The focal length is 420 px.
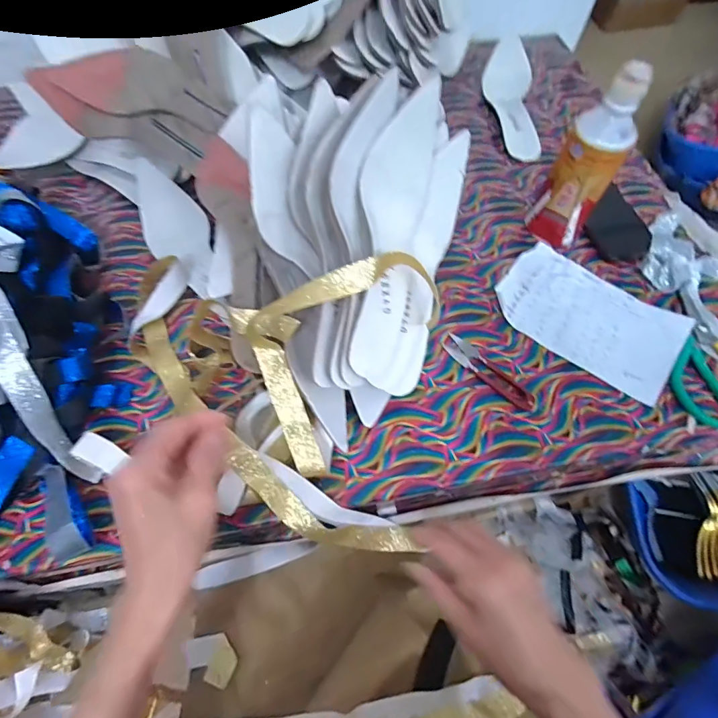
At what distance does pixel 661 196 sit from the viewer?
0.60m

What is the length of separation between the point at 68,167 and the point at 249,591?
2.058 feet

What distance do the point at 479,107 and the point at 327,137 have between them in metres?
0.52

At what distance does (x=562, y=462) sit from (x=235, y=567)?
352 millimetres

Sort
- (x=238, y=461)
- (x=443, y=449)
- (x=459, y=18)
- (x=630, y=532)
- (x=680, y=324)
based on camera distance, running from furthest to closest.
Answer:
(x=630, y=532)
(x=459, y=18)
(x=680, y=324)
(x=443, y=449)
(x=238, y=461)

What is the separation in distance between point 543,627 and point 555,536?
791 mm

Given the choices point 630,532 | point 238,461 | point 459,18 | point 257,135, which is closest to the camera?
point 257,135

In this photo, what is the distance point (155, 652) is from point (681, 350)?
1.891 ft

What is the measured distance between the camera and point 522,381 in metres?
0.46

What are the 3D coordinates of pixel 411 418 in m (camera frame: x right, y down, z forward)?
(0.054, 0.062, 0.438)

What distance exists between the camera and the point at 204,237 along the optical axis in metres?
0.54

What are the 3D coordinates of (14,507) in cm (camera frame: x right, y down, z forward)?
(-32.1, 13.8, 39.0)

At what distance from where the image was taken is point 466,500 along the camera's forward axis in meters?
0.46

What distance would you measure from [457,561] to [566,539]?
2.782 ft

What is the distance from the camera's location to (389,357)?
0.40m

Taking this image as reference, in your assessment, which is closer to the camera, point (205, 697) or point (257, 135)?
point (257, 135)

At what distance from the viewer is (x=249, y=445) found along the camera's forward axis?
383mm

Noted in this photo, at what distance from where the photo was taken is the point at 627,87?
1.330 ft

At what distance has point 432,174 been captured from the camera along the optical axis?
406 mm

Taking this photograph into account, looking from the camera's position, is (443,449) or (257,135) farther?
(443,449)

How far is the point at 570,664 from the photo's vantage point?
0.977 feet

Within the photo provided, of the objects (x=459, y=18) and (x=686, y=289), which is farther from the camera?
(x=459, y=18)

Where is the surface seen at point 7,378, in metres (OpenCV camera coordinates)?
(-0.303, 0.017, 0.360)
